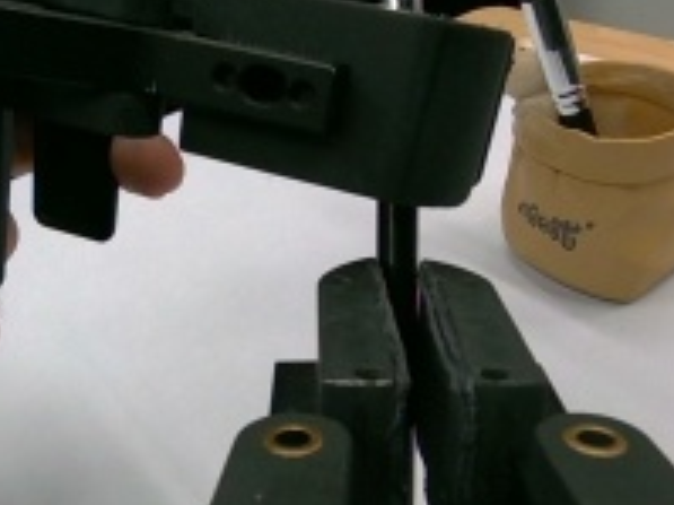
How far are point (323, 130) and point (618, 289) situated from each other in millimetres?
235

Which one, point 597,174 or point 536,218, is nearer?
point 597,174

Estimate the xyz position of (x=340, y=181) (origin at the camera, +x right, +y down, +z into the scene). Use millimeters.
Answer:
(0, -10, 105)

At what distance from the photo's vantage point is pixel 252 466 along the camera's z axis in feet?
0.215

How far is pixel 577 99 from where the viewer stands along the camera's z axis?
0.279 metres

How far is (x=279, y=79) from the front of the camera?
102mm

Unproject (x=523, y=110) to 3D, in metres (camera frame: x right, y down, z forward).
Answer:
(0.075, -0.057, 0.297)

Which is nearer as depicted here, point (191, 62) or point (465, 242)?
point (191, 62)

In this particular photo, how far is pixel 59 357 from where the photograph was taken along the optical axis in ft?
1.107

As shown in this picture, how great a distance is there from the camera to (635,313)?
0.991ft

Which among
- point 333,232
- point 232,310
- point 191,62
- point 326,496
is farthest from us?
point 333,232

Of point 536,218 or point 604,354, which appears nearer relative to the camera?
point 604,354

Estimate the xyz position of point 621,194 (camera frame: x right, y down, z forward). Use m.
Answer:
(0.108, -0.022, 0.279)

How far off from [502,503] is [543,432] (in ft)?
0.034

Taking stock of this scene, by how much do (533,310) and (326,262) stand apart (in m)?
0.105

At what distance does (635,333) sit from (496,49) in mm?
226

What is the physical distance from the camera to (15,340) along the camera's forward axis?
0.354m

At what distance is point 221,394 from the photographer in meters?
0.302

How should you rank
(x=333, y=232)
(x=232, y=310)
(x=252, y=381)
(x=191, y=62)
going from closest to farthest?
(x=191, y=62), (x=252, y=381), (x=232, y=310), (x=333, y=232)

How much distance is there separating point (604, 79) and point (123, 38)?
272mm

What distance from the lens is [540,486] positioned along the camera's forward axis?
0.067 meters

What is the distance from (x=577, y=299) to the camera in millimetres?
315
